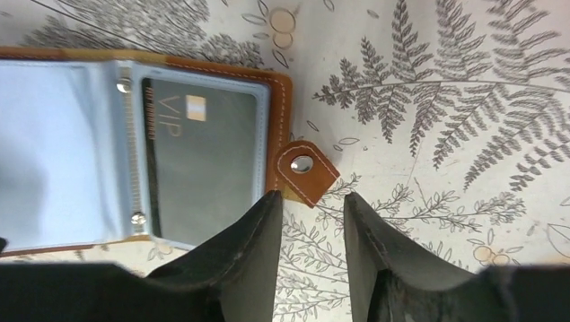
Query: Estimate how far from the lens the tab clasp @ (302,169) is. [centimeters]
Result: 18.0 cm.
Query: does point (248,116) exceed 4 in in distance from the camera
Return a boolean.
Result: True
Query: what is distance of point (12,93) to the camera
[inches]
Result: 6.6 in.
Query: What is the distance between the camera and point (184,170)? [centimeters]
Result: 18.6 cm.
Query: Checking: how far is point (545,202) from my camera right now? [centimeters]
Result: 17.4 cm.
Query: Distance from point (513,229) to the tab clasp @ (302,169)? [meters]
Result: 0.108 m.
